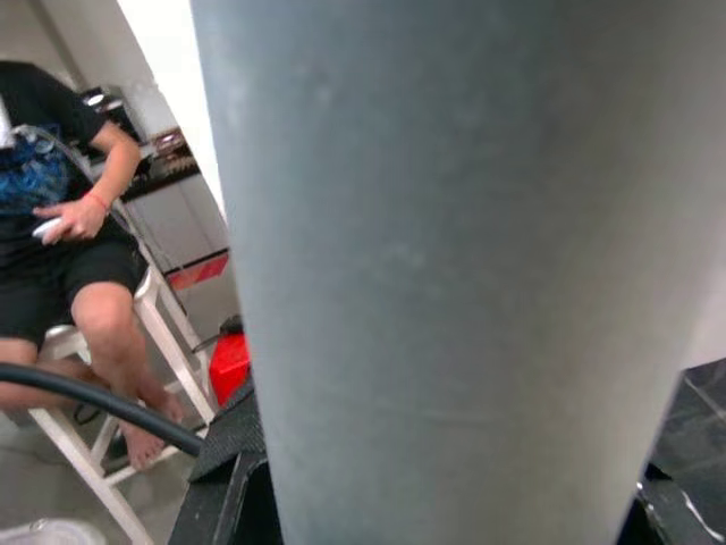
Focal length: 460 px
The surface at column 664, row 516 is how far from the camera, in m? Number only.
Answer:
0.063
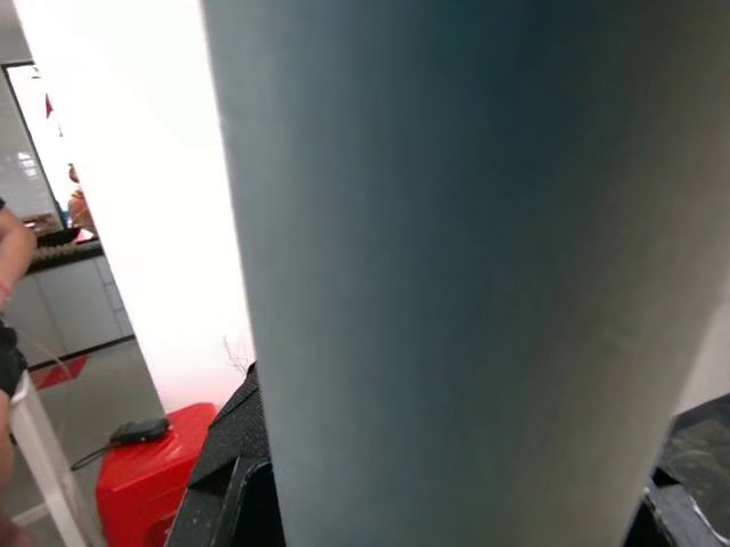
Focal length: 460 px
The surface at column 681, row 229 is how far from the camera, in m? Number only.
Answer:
0.042
